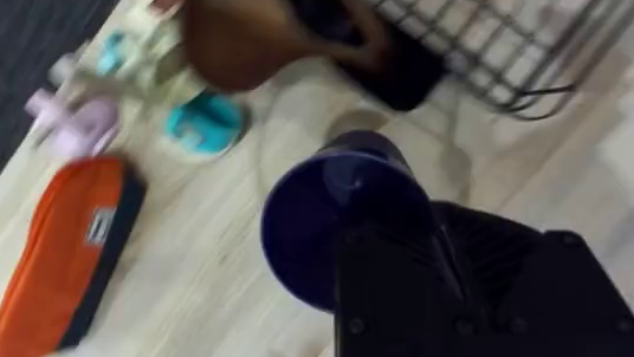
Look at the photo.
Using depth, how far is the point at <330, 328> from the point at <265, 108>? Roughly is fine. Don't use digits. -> twenty-five centimetres
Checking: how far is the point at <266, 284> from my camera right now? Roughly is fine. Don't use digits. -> forty-seven centimetres
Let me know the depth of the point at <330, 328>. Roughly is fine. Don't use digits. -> forty-seven centimetres
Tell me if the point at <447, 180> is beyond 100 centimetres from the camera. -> no
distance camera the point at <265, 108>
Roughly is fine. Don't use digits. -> forty-six centimetres
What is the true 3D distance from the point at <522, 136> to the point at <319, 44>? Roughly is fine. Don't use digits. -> twenty-five centimetres
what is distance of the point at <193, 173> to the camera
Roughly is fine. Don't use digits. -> forty-eight centimetres
